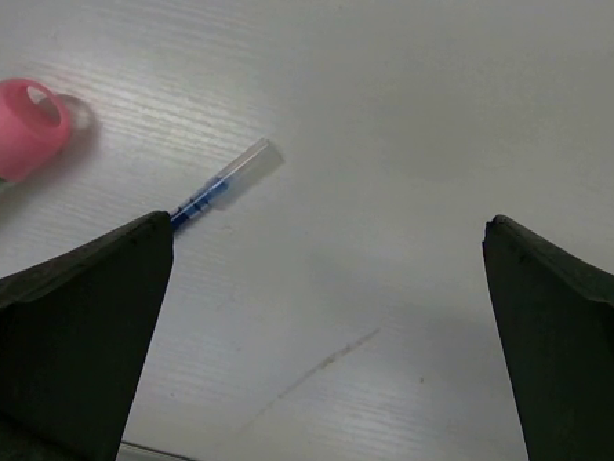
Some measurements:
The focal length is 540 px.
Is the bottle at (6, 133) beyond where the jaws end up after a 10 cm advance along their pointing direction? No.
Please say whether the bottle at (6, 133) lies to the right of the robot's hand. No.
